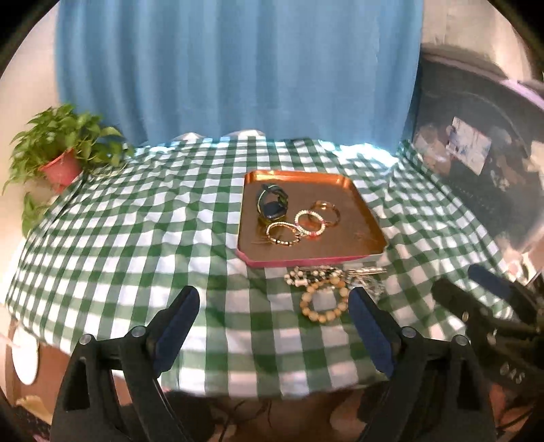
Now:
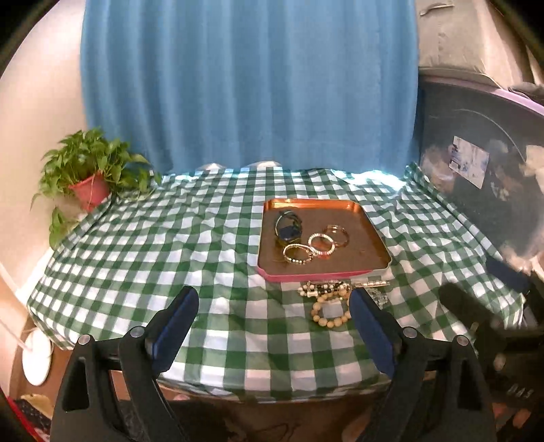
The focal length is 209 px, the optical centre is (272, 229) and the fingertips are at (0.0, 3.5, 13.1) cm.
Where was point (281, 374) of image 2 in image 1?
[268, 377]
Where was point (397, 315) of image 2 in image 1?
[394, 307]
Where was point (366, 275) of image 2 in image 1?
[360, 260]
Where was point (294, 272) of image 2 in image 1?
[280, 256]
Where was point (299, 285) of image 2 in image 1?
[285, 271]
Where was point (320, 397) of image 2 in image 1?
[312, 397]
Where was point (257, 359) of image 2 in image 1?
[240, 361]
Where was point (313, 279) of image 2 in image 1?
[302, 265]
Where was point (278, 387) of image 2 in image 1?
[266, 392]
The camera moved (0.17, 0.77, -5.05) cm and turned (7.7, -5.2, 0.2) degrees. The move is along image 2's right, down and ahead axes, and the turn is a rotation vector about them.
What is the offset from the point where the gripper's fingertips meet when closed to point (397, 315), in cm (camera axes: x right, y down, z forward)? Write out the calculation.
Same point in image 1: (394, 307)
Lens distortion: too large to triangulate
Depth ≈ 27.0 cm
Right of the camera ≈ 20.0 cm
Down from the camera ≈ 13.7 cm
Offset = (right, down, depth) − fingertips = (20.0, 13.7, 27.0) − (0.0, 3.5, 13.1) = (20.0, 10.2, 13.9) cm
Between the fingers? no
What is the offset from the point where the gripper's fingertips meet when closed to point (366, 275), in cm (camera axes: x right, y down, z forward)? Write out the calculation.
Same point in image 1: (360, 260)
Lens distortion: too large to triangulate
Depth ≈ 33.3 cm
Right of the camera ≈ 16.4 cm
Down from the camera ≈ 7.9 cm
Offset = (right, down, depth) − fingertips = (16.4, 7.9, 33.3) − (0.0, 3.5, 13.1) = (16.4, 4.4, 20.2) cm
Between the fingers? no
